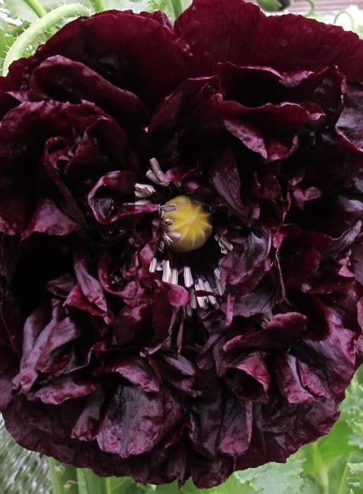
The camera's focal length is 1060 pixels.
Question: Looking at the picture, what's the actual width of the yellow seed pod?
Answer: Probably around 16 mm.

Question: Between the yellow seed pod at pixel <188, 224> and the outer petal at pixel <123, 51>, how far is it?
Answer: About 58 mm, straight-line.

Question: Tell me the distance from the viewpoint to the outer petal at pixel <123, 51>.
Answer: 267 mm or so.

